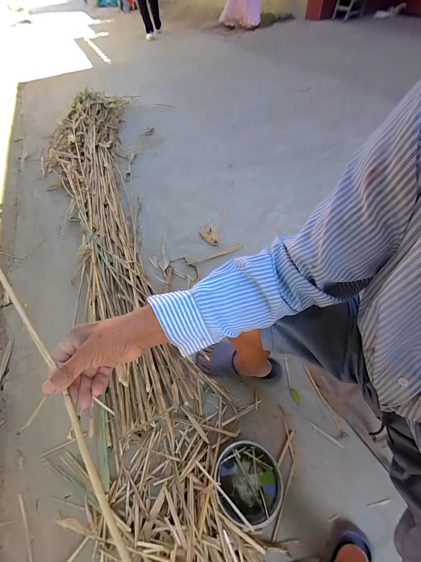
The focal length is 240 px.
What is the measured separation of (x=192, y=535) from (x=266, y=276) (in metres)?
0.652

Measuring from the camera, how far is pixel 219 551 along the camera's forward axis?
1.783 ft

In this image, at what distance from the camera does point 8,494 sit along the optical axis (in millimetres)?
643

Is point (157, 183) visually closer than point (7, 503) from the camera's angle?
No

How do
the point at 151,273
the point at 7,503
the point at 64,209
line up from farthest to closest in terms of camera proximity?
the point at 64,209 → the point at 151,273 → the point at 7,503

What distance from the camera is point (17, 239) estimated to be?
1.255 m

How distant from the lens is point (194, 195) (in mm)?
1444

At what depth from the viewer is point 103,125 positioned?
1.805m

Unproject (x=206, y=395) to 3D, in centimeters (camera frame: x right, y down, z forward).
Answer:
(-1.4, 36.5, 76.5)

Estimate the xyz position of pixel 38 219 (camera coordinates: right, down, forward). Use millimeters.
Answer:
(-960, -342, 1340)

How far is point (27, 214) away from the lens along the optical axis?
1.403 metres

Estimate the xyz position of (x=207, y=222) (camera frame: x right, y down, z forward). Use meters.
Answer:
(-0.017, -0.307, 1.269)

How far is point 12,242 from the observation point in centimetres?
123.4

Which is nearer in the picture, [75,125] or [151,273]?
[151,273]

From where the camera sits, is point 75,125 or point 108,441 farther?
point 75,125

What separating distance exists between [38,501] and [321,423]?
2.676 feet

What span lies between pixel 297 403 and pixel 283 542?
12.36 inches

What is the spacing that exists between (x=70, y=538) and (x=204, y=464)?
37.0 cm

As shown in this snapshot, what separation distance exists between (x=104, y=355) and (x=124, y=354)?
2.6 centimetres

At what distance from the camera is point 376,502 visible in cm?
60.1

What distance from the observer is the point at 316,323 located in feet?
1.341

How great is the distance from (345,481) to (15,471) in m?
0.912

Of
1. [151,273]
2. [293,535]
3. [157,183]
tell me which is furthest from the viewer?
[157,183]
